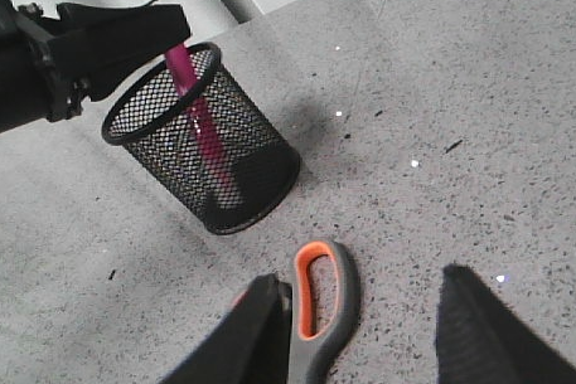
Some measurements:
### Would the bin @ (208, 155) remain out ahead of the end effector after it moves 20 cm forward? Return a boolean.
true

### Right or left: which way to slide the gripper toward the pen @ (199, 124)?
left

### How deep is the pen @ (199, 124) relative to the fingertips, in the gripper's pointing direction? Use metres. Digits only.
0.259

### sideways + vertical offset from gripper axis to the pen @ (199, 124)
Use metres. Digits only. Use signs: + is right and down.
-0.096, 0.046

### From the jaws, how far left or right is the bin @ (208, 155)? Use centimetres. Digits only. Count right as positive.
-9.3

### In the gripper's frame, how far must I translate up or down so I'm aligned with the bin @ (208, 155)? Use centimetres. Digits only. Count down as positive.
6.9

